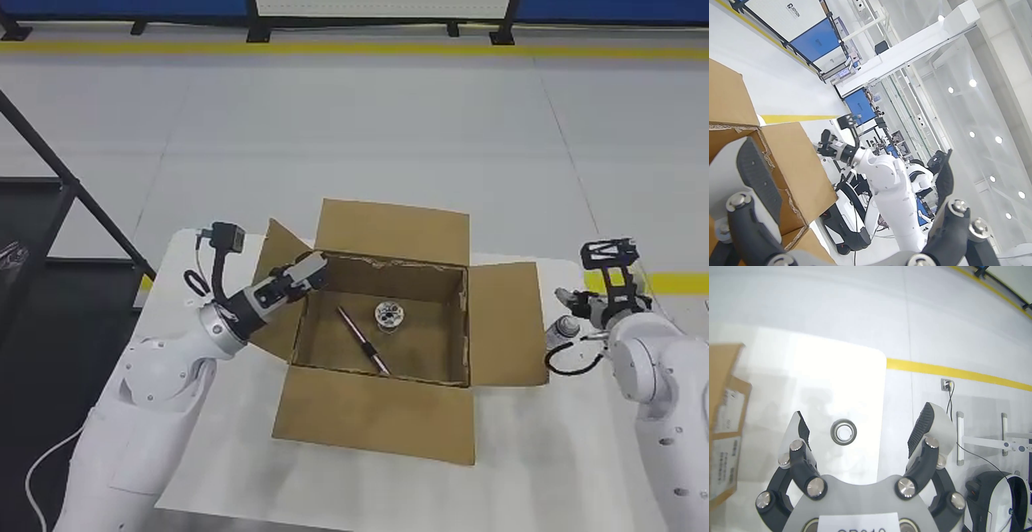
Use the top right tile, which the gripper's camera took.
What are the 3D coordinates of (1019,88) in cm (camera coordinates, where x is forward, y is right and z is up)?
(703.5, 527.4, 157.7)

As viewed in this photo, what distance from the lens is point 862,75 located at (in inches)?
291.63

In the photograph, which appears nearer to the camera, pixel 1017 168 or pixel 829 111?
pixel 829 111

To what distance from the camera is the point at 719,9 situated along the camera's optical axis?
1945 mm

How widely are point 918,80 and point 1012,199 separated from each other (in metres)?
6.594

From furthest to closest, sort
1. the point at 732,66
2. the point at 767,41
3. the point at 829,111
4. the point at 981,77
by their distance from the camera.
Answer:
the point at 981,77
the point at 829,111
the point at 767,41
the point at 732,66

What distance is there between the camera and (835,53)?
16.842 feet

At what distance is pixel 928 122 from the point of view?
8.871 m

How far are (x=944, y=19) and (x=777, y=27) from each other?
608.6cm

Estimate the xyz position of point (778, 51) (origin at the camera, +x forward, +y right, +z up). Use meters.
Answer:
(3.226, -1.607, 1.446)

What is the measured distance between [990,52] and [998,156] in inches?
167.40

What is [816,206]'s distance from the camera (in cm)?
43.2

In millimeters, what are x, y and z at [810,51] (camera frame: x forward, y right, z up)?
(4386, -1376, 1920)

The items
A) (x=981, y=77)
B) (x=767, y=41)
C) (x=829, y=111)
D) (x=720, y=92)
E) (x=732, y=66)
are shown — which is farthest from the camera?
(x=981, y=77)

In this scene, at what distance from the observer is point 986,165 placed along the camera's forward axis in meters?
8.853

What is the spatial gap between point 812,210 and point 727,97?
0.287 metres

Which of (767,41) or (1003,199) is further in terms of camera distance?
(1003,199)

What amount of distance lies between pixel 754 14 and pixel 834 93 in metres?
4.295

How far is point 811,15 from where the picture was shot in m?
3.268

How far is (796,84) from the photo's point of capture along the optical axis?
3.304 metres

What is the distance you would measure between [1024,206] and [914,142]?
5.338m

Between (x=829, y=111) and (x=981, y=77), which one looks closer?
(x=829, y=111)

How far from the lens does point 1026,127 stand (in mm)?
7327
